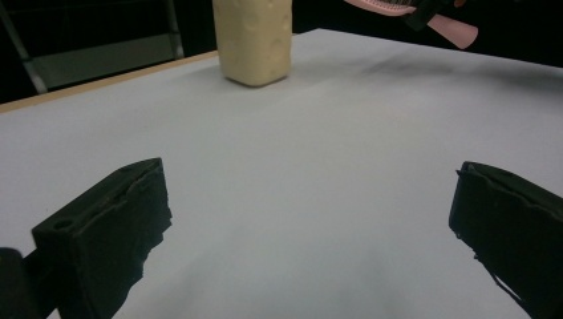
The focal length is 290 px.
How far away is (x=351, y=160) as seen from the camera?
25.6 centimetres

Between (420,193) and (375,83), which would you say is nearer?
(420,193)

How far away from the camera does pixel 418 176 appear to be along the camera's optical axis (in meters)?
0.237

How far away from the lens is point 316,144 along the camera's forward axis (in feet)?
0.912

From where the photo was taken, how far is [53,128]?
0.307m

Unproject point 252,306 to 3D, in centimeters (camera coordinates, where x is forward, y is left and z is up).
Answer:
(14.9, 1.5, -7.6)

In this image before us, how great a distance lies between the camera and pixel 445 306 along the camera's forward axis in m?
0.148

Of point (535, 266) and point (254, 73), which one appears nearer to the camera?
point (535, 266)

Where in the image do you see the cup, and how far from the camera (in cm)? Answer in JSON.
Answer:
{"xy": [252, 40], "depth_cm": 35.6}

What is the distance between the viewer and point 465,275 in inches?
6.41

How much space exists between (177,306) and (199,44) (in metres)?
1.972

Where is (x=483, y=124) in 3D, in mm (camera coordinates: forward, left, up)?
(309, -219, 38)

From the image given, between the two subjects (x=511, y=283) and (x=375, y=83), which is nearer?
(x=511, y=283)

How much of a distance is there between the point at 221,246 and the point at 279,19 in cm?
29.8

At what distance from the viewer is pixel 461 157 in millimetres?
259

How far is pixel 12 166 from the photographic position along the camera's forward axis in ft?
0.823

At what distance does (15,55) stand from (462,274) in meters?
1.832

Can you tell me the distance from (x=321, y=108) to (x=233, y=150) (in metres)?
0.129
